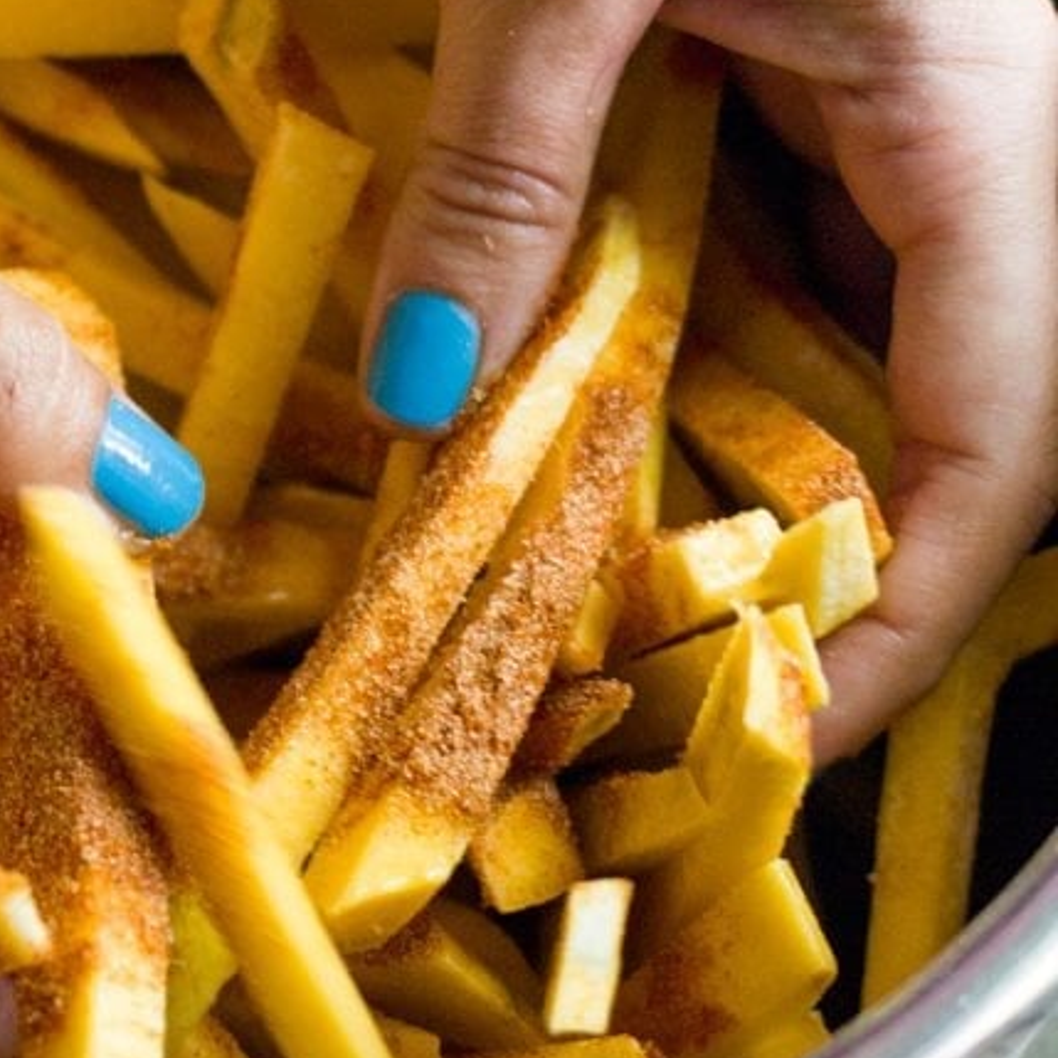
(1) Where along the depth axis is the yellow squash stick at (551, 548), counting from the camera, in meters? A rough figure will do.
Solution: 0.54
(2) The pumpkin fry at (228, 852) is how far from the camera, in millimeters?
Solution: 505
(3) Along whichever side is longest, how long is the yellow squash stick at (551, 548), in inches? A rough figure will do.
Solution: 4
